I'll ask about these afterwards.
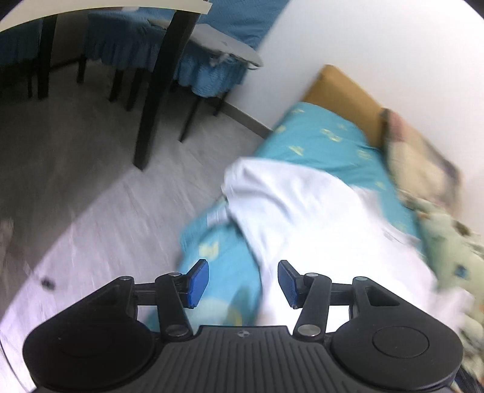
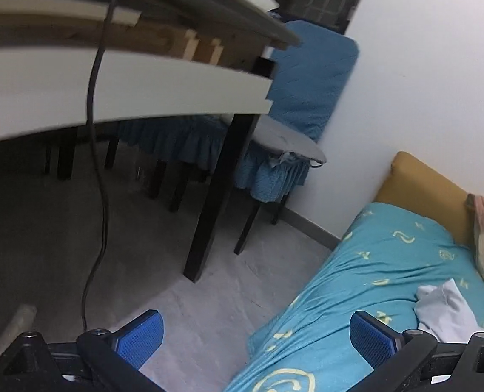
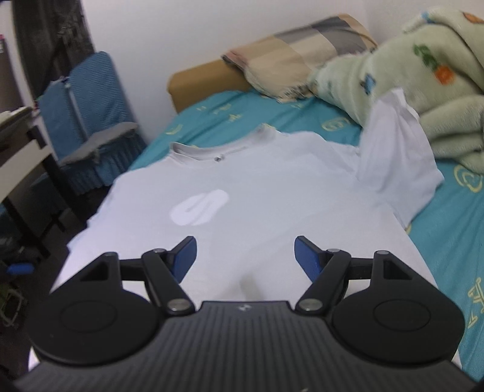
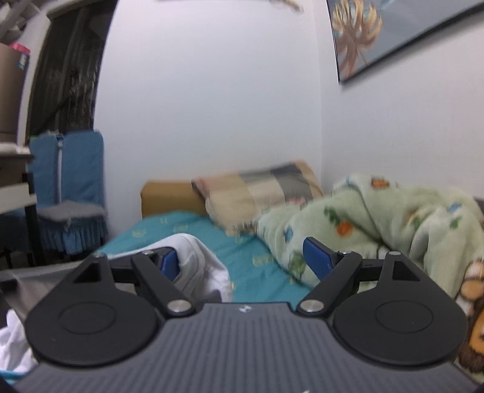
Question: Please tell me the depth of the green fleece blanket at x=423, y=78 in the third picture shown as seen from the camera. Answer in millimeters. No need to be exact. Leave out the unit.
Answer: 259

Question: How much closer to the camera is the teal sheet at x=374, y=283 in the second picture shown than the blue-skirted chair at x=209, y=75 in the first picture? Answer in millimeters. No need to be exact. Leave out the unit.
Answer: 143

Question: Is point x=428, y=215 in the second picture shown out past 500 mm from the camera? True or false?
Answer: True.

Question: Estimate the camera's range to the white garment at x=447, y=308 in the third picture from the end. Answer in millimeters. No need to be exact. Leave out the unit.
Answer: 433

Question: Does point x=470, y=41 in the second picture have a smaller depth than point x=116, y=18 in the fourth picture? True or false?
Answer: True.

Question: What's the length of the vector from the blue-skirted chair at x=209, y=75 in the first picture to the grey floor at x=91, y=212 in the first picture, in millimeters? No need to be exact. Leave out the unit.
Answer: 605

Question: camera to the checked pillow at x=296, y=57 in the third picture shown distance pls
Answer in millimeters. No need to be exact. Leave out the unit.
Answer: 762

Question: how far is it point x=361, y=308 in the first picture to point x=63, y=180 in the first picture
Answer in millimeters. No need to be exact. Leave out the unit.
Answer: 845

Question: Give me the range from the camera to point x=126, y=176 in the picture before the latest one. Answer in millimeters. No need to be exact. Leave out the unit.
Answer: 466

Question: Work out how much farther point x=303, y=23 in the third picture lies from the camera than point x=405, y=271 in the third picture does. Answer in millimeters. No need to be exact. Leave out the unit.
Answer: 819

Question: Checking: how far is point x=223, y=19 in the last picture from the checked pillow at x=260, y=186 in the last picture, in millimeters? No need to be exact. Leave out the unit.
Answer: 1211

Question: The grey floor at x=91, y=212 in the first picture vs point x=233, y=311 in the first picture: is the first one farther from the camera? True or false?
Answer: True.

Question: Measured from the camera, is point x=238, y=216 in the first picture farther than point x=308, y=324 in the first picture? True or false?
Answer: True.

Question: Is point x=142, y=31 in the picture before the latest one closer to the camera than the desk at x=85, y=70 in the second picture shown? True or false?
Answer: False.

